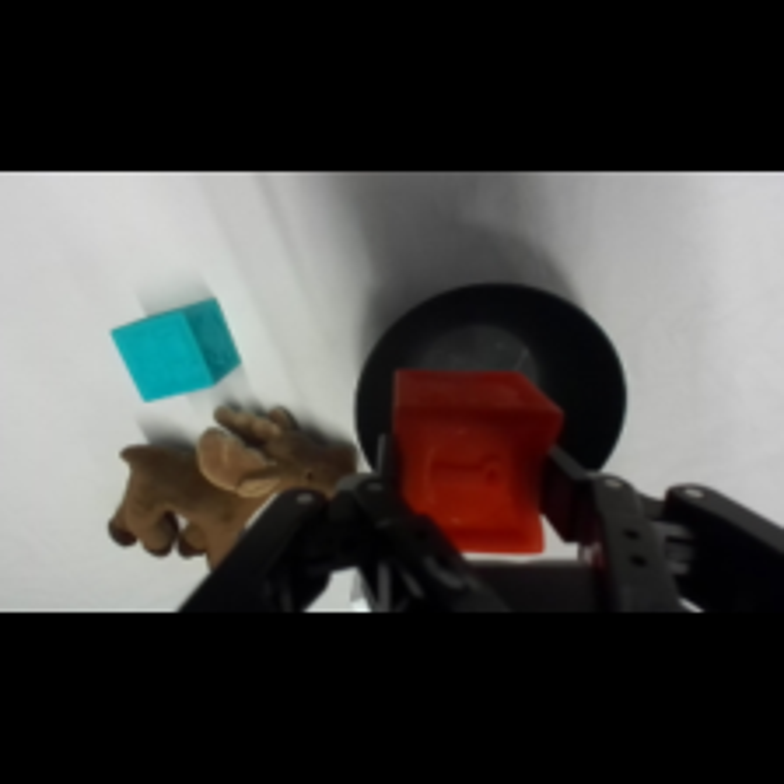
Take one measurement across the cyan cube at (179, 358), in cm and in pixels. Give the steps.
True span: about 5.6 cm
Opposite edges: (163, 311), (190, 391)
Span in pixels = sqrt((190 - 163)^2 + (391 - 311)^2) = 84 px
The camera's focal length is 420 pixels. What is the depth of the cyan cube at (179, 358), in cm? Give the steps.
Depth = focal length * true span / span in pixels = 420 * 5.6 / 84 = 28.0 cm
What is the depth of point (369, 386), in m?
0.288
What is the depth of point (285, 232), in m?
0.305
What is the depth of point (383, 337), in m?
0.258
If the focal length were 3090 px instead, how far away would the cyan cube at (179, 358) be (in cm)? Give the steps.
Depth = focal length * true span / span in pixels = 3090 * 5.6 / 84 = 206.0 cm
